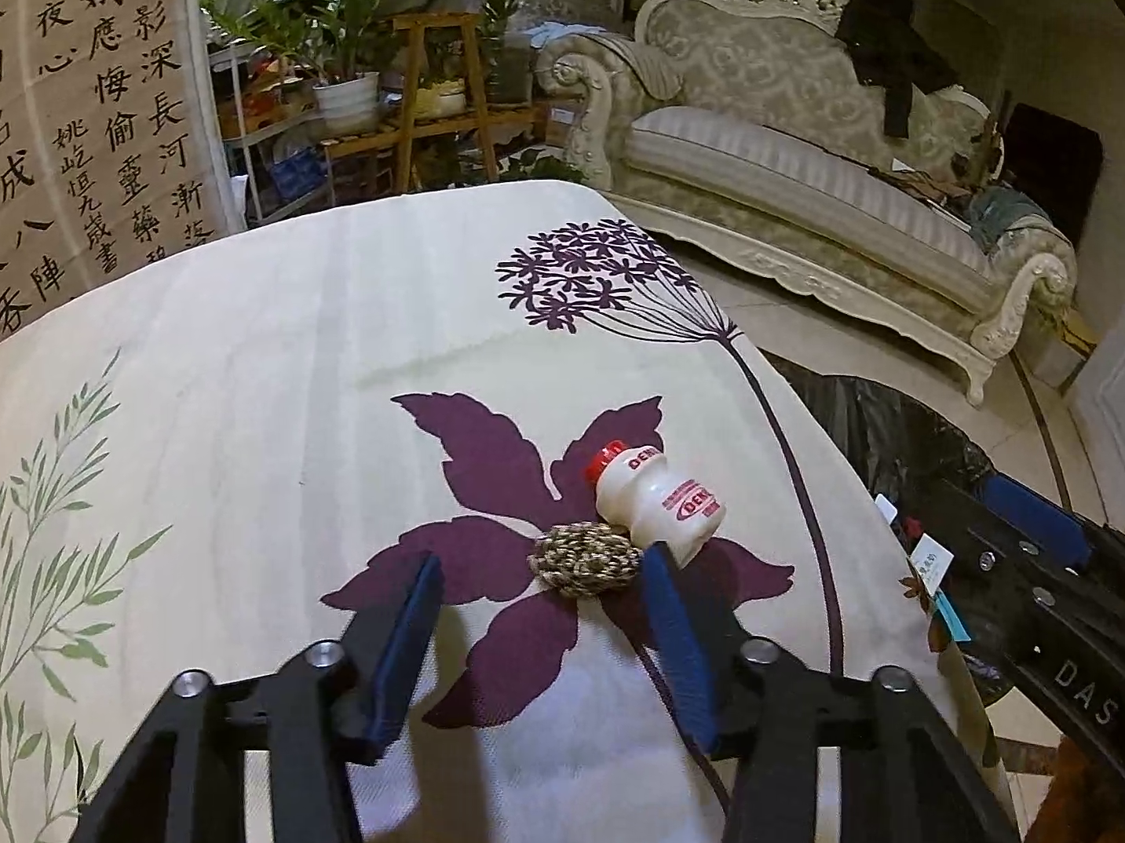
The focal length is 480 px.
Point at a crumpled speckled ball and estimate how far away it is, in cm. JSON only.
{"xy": [584, 560], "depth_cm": 12.8}
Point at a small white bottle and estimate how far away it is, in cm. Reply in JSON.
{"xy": [657, 499], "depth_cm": 12.4}
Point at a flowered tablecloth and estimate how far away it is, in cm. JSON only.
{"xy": [261, 401], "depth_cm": 17.1}
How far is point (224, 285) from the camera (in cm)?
22.8
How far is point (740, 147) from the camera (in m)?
1.105
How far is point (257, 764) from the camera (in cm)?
8.9
